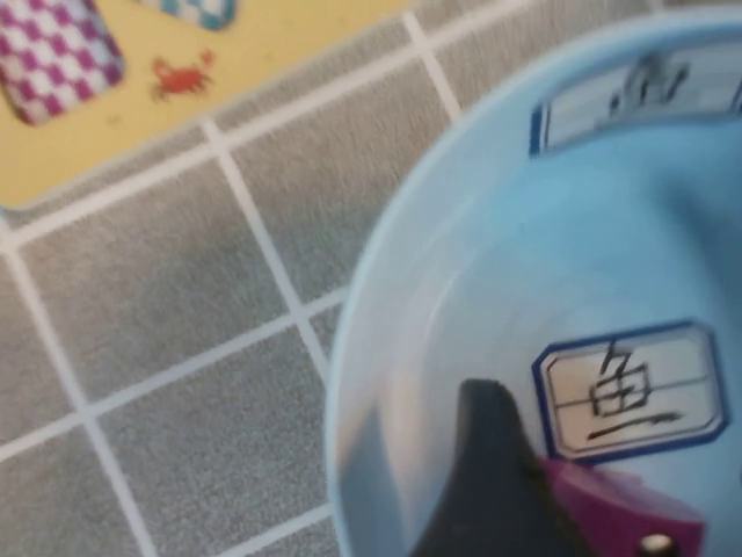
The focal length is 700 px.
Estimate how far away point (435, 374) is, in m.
0.14
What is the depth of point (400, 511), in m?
0.13
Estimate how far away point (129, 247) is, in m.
0.15
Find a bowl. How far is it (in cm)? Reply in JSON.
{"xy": [464, 232], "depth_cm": 13.6}
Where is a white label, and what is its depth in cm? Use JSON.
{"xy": [632, 389], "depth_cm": 14.4}
